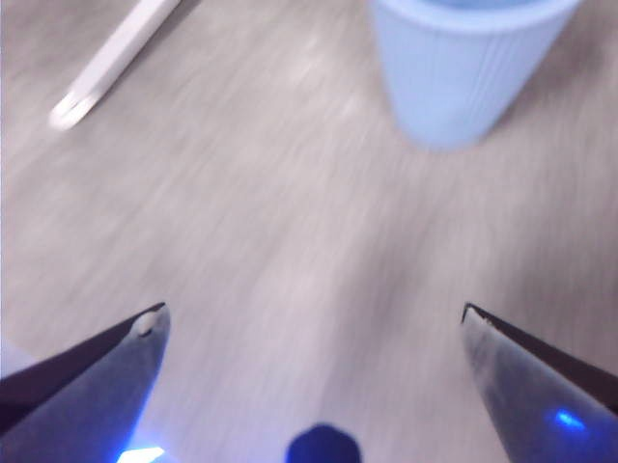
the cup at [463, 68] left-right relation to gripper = right
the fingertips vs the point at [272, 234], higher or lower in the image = lower
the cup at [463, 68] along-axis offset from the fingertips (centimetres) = 7
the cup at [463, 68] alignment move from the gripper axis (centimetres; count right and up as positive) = (6, 7)
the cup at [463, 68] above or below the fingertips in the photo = above
